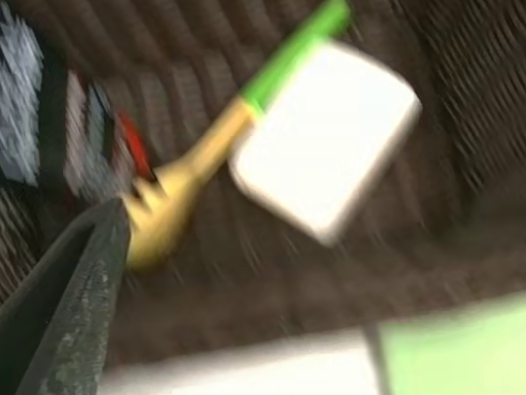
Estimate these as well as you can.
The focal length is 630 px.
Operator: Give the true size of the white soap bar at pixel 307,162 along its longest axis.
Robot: Roughly 0.088 m
